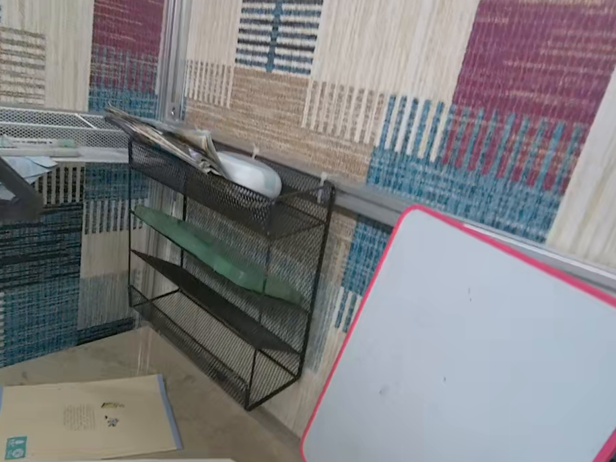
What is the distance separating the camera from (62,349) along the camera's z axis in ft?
2.703

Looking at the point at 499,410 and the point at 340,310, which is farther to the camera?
the point at 340,310

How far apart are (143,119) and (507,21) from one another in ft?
1.384

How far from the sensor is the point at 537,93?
20.05 inches

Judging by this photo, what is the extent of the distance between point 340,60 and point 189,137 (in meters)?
0.231

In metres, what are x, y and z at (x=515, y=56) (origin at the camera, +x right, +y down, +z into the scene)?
(0.200, -0.161, 0.517)

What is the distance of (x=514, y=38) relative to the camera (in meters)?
0.514

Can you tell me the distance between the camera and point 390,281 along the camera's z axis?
21.77 inches

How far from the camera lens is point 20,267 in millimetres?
713

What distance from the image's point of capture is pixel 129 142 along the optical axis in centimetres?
69.6

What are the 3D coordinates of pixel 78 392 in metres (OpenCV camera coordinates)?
(-0.374, 0.245, 0.670)

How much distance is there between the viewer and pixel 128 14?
0.746m

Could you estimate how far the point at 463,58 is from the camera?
0.546m

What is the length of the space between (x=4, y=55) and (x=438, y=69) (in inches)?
23.22

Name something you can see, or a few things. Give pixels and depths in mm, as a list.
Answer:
- thin booklet [84,424]: 612 mm

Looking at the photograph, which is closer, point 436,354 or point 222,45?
point 436,354

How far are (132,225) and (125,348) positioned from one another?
22.9 cm

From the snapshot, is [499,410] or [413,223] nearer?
[499,410]
